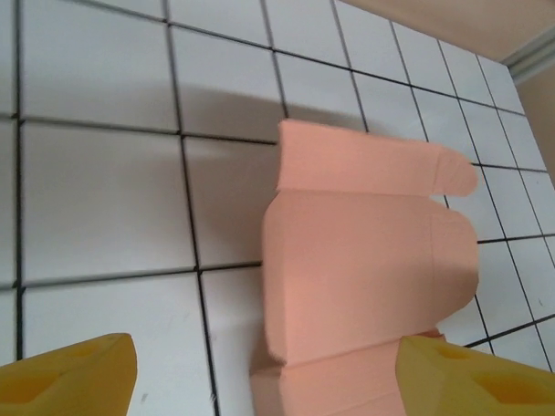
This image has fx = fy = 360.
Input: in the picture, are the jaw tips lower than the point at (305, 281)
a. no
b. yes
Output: b
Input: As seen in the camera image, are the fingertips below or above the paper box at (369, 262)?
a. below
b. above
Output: a
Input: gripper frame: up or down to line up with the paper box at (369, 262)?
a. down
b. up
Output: a
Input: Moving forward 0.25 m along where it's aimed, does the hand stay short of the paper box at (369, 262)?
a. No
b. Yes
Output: a
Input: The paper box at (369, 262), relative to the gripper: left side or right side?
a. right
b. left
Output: a
